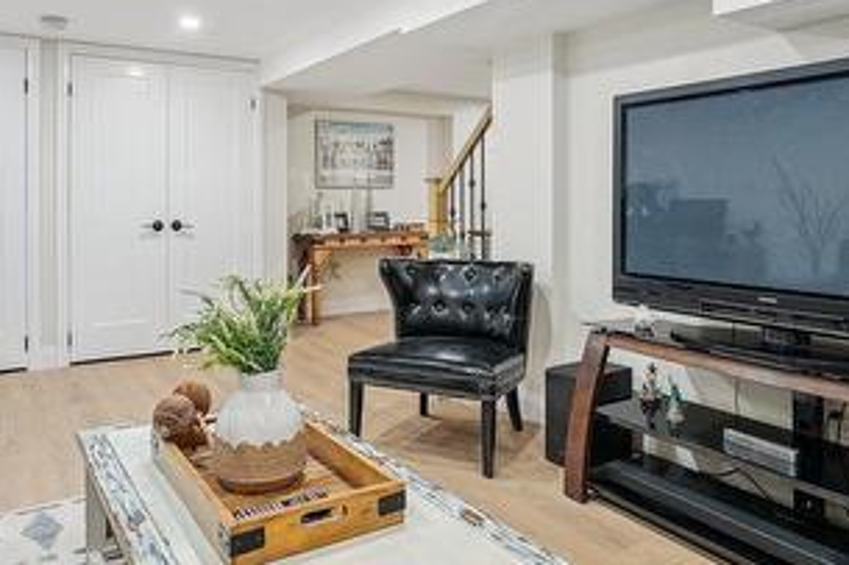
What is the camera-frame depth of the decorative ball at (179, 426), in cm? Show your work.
Edge pixels: (180, 392), (180, 448)
True size parallel to the image plane ≈ 14.1 cm
Size in the image = 448 - 392 = 56 px
Focal length ≈ 680 px
Distance = focal length × true size / size in the image = 680 × 14.1 / 56 = 171.2 cm
